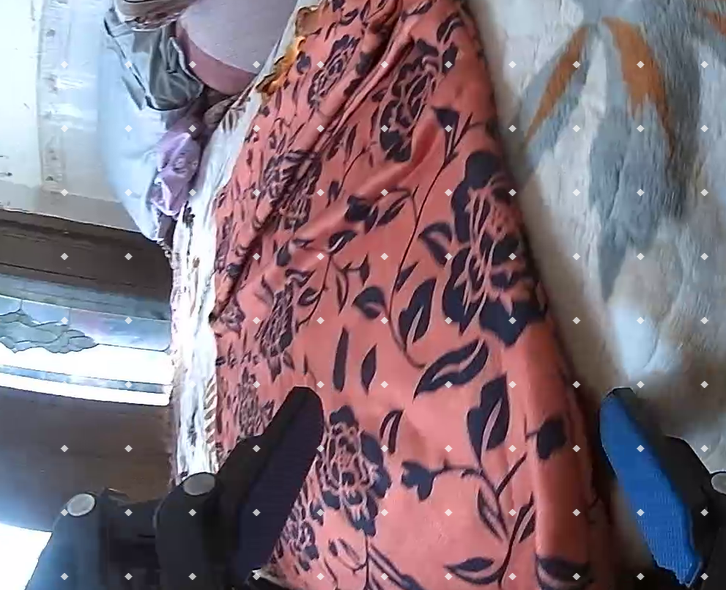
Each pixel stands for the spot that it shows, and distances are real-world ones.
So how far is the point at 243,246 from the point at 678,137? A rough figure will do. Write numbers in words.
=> Forty-one centimetres
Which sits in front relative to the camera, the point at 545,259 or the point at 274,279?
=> The point at 545,259
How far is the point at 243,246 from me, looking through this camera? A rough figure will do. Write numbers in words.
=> Forty-four centimetres
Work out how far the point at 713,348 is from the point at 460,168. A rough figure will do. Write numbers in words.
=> Eleven centimetres
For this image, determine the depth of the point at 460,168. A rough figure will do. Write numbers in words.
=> Seventeen centimetres
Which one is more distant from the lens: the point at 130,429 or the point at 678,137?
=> The point at 130,429
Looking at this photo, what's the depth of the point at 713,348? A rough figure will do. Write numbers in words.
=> Eight centimetres
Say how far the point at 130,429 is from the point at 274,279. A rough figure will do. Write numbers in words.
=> One hundred fifteen centimetres
